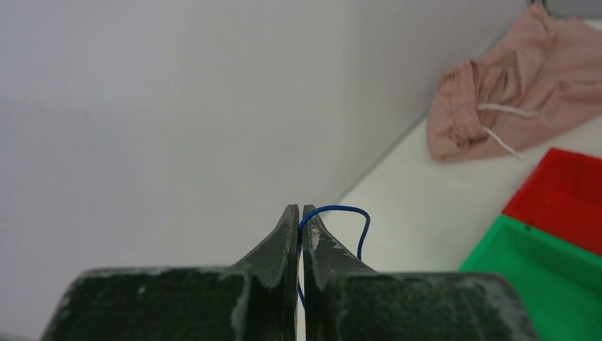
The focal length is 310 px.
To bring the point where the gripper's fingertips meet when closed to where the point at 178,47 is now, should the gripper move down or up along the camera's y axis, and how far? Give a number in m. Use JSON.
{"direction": "up", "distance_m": 0.193}

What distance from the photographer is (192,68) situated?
0.448m

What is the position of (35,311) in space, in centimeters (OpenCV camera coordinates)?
(-43.2, 22.4, 48.6)

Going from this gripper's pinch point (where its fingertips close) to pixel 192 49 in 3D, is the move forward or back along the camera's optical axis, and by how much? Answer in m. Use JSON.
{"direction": "forward", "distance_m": 0.288}

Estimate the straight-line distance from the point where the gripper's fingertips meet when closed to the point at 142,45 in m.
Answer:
0.386

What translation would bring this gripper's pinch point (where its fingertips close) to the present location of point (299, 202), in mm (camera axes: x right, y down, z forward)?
(-11, 46, 493)

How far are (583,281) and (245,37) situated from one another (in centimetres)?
54.4

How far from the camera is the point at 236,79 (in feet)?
1.580

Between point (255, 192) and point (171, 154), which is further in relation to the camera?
point (255, 192)

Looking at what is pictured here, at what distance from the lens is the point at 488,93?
1.790 ft

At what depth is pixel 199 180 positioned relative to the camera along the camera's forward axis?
1.714ft

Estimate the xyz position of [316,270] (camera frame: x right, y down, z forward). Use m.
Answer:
(0.002, 0.024, 0.073)

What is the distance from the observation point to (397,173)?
62.3 centimetres

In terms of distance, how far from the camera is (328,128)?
600 mm

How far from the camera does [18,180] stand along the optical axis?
40.5cm

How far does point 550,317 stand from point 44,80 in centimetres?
68.3

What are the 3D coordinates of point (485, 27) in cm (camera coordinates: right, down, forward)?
(40.5, -32.4, 68.3)

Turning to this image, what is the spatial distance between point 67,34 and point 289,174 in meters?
0.388

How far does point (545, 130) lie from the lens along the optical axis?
0.483 meters

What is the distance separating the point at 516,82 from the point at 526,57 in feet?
0.157

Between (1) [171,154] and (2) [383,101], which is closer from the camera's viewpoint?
(1) [171,154]

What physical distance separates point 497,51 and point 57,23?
0.690 metres

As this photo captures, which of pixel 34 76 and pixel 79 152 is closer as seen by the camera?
pixel 34 76

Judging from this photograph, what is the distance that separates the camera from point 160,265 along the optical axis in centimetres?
55.4

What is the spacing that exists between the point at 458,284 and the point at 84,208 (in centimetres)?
55.1

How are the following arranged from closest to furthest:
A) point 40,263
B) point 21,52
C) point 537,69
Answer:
1. point 21,52
2. point 40,263
3. point 537,69

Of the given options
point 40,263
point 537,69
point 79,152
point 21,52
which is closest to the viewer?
point 21,52
